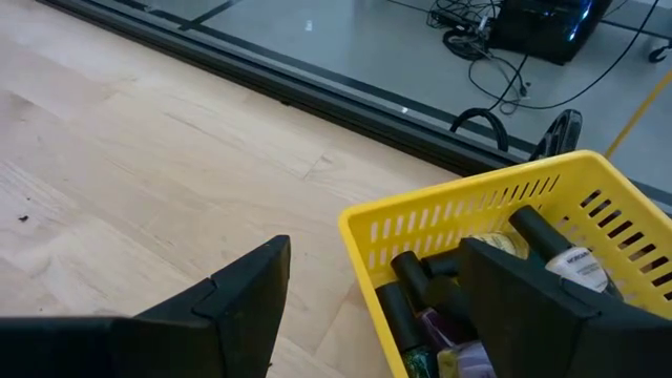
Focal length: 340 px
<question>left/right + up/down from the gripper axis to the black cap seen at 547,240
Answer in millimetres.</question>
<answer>Move the gripper 102 mm to the right and 33 mm down.</answer>
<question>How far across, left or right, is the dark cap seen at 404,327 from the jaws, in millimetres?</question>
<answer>Looks like 21 mm to the right.</answer>
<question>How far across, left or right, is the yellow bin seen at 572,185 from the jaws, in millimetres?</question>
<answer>Looks like 126 mm to the right.</answer>
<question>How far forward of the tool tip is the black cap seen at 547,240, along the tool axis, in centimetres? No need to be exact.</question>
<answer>6 cm forward.</answer>
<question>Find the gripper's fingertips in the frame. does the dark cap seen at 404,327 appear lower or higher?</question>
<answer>The dark cap seen at 404,327 is lower in the frame.</answer>
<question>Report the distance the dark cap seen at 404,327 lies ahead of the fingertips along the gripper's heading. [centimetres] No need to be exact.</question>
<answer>About 3 cm, forward only.</answer>
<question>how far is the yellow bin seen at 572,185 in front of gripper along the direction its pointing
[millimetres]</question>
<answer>88 mm in the pointing direction.</answer>
